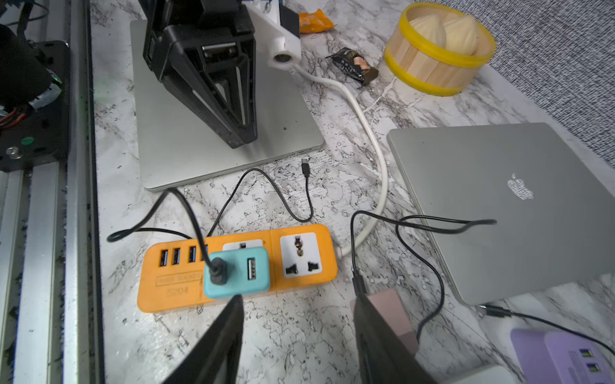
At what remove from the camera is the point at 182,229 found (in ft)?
0.71

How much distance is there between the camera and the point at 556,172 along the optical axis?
31.8cm

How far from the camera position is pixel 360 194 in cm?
26.6

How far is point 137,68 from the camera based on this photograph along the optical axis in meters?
0.29

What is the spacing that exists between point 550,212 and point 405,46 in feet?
1.00

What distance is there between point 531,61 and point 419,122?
0.976 feet

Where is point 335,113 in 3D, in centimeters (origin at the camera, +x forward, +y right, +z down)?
(32.6, 5.3, -10.4)

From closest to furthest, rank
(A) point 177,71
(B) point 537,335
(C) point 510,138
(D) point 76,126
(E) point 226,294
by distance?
(E) point 226,294
(A) point 177,71
(B) point 537,335
(D) point 76,126
(C) point 510,138

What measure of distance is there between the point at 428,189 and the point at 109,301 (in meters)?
0.35

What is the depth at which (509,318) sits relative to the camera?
21.7 cm

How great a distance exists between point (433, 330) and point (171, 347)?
0.23 m

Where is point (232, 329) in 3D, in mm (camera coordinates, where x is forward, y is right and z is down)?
(80, -25, 49)

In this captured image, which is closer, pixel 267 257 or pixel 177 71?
pixel 267 257

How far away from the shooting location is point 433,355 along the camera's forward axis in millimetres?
195

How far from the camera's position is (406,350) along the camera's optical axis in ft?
0.21

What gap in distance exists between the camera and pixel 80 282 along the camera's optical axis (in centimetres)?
18.7

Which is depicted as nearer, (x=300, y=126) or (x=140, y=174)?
(x=140, y=174)

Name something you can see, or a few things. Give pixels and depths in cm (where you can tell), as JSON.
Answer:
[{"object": "teal adapter", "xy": [236, 272], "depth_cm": 13.5}, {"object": "pink adapter", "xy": [389, 305]}]
